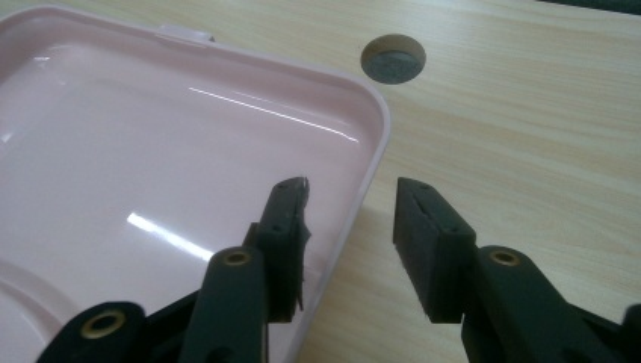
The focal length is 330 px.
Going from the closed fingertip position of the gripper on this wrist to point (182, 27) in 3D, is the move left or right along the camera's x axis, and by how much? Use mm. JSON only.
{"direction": "left", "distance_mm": 92}

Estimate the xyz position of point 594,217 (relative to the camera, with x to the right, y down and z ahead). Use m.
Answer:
(0.169, 0.021, 0.200)

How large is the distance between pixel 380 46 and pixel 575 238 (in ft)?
0.638

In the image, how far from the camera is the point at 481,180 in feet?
0.712

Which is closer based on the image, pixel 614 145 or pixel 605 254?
pixel 605 254

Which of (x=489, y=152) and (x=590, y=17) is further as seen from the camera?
(x=590, y=17)

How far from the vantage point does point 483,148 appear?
0.739ft

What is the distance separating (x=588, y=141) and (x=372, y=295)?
0.580 feet

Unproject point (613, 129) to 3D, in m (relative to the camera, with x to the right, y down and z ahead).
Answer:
(0.197, -0.035, 0.218)

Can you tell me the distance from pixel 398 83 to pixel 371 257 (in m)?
0.138

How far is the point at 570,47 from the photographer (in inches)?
9.63

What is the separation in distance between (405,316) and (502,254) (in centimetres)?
14.0

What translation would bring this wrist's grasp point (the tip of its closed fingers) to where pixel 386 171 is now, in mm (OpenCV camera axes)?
(38, -16, 116)

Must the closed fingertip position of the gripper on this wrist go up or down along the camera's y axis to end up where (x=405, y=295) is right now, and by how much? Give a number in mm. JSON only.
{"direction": "down", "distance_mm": 60}

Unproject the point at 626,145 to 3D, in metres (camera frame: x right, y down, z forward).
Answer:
(0.200, -0.024, 0.212)

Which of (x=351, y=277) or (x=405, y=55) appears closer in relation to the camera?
(x=351, y=277)

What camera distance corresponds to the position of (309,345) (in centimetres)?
19.5

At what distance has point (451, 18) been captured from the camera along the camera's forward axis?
0.269 m

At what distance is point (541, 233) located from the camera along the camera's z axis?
20.1 centimetres

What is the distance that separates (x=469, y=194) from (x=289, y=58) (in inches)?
6.82

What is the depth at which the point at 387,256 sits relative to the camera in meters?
0.207

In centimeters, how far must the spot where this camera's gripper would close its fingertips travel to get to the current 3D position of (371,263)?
10.7

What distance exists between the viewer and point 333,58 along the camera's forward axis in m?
0.266

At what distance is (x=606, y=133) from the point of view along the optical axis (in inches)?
8.55

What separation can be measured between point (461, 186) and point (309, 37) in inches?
6.76

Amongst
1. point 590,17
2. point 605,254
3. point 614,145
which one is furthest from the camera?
point 590,17

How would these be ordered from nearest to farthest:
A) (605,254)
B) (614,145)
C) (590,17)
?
(605,254)
(614,145)
(590,17)
